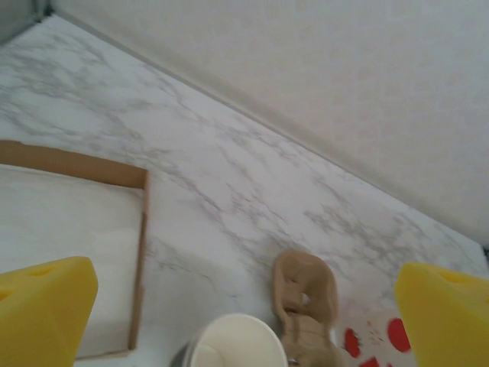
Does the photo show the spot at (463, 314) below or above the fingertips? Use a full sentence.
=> The spot at (463, 314) appears below the fingertips in the photo.
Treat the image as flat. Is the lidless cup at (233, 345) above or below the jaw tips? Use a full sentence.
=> The lidless cup at (233, 345) appears below the jaw tips in the image.
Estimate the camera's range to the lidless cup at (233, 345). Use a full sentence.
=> From the lens, the lidless cup at (233, 345) is about 30.9 cm away.
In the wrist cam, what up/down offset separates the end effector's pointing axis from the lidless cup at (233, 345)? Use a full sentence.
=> Aligning the fingers with the lidless cup at (233, 345), as seen in the wrist camera, takes a vertical move of 22.7 cm down.
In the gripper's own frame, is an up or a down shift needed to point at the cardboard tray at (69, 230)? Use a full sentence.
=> For pointing at the cardboard tray at (69, 230), the required vertical shift in the gripper's own frame is down.
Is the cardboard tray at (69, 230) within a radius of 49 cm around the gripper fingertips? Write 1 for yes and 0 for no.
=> 1
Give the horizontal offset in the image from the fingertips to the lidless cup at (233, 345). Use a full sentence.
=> Measured sideways from the fingers, the position of the lidless cup at (233, 345) is 1.4 cm left.
